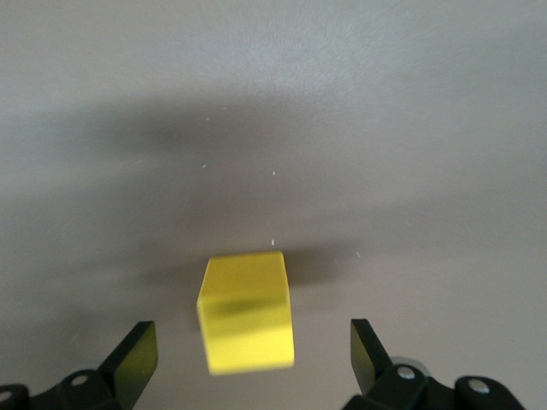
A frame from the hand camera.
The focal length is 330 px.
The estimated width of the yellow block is 5 centimeters.
